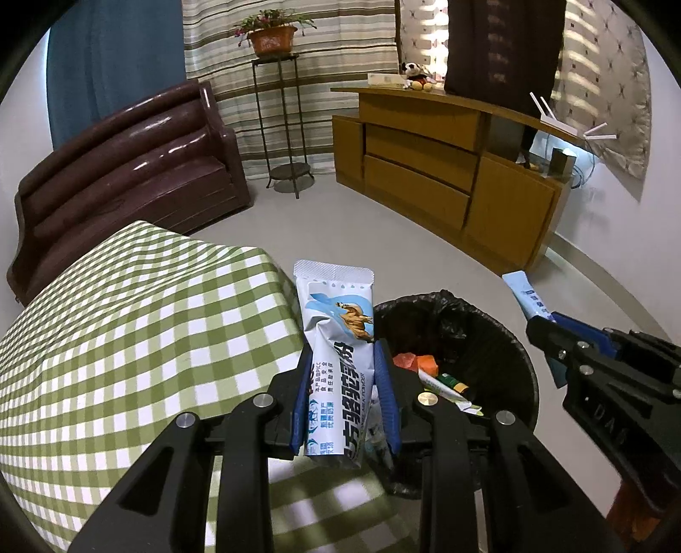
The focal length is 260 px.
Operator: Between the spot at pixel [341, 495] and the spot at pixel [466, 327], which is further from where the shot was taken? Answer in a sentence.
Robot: The more distant is the spot at pixel [466, 327].
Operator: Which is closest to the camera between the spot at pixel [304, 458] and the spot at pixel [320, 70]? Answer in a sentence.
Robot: That would be the spot at pixel [304, 458].
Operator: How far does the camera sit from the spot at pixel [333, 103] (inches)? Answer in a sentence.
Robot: It's 57.4 in away.
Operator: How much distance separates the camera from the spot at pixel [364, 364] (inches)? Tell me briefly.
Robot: 4.3 in or so.
